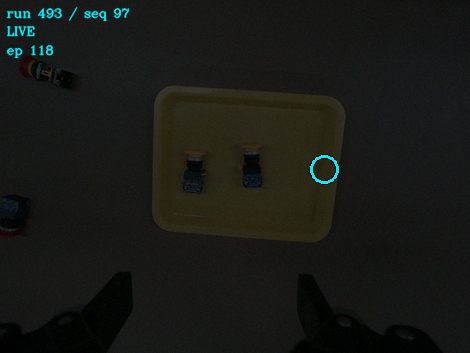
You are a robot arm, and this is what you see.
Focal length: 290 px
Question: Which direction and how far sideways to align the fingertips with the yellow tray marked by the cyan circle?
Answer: Right by 17.6 cm

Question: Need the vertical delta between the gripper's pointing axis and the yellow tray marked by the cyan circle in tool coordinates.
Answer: Up by 3.2 cm

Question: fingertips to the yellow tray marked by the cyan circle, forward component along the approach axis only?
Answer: Roughly 36.6 cm

